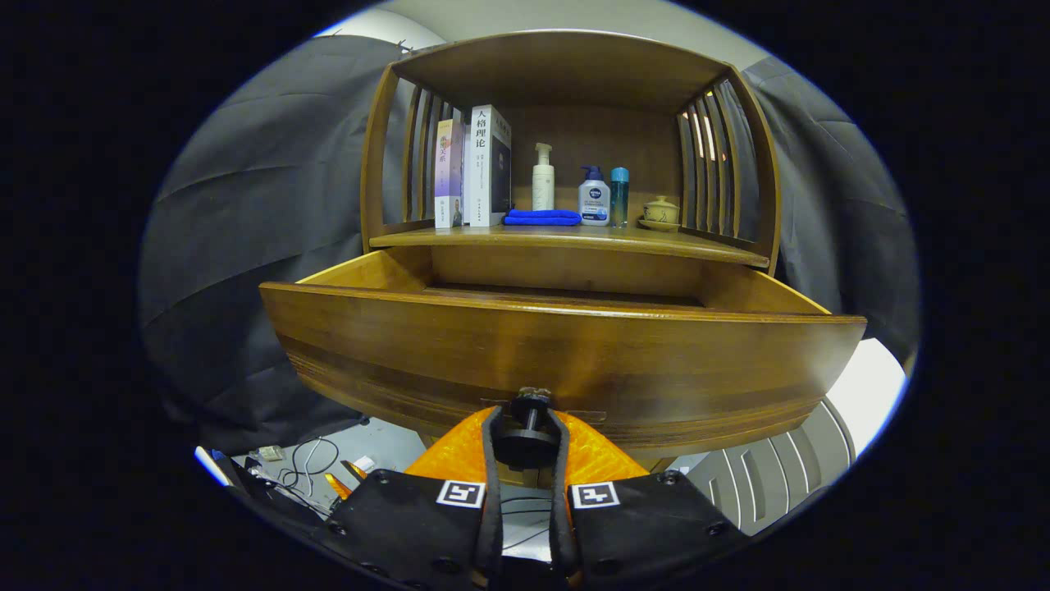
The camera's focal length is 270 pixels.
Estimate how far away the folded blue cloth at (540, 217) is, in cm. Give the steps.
Real size ≈ 13.3 cm
Edges: (505, 217), (581, 218)
Apparent size = √((581 - 505)² + (218 - 217)²) = 76 px
Distance from the camera = focal length · real size / apparent size = 270 · 13.3 / 76 = 47.2 cm
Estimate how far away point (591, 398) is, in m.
0.144
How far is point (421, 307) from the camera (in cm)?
13.5
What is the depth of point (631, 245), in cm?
26.9
